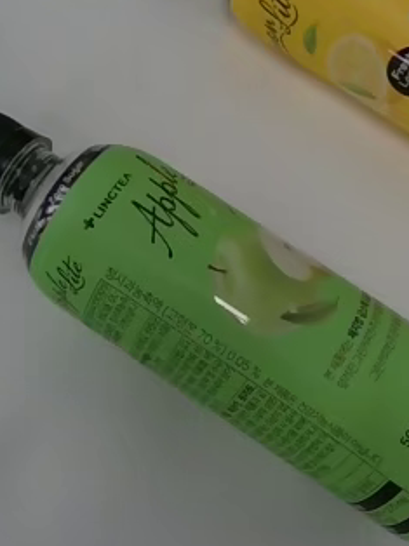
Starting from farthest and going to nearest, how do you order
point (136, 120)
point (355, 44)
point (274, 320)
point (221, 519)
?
1. point (136, 120)
2. point (355, 44)
3. point (221, 519)
4. point (274, 320)

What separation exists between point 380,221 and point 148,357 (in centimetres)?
13.3

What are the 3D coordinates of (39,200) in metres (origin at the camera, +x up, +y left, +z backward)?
(0.024, 0.055, -0.223)

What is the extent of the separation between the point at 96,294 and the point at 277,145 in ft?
0.421

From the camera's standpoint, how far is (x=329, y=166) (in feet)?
1.005

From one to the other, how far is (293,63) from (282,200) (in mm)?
73

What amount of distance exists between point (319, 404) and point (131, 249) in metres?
0.074

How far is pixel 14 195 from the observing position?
23.5 centimetres

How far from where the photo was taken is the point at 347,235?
29.6 centimetres

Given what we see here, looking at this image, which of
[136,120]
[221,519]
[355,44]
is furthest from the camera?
[136,120]

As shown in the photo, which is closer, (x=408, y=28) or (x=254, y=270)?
(x=254, y=270)

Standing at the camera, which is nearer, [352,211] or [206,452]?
[206,452]

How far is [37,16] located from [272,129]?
120 mm

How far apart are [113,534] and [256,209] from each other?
141 mm

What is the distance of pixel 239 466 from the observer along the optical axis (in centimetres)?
25.6

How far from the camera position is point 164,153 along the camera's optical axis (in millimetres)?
294

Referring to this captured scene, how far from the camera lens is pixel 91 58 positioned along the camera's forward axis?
0.995 ft

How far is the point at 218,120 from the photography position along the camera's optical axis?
0.304 metres

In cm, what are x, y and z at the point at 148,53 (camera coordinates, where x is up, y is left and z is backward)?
(10.1, 2.6, -30.9)

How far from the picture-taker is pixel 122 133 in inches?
11.55

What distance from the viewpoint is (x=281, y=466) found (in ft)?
0.850

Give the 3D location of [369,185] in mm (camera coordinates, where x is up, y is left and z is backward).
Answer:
(39, -74, -307)

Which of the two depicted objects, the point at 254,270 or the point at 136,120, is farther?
the point at 136,120
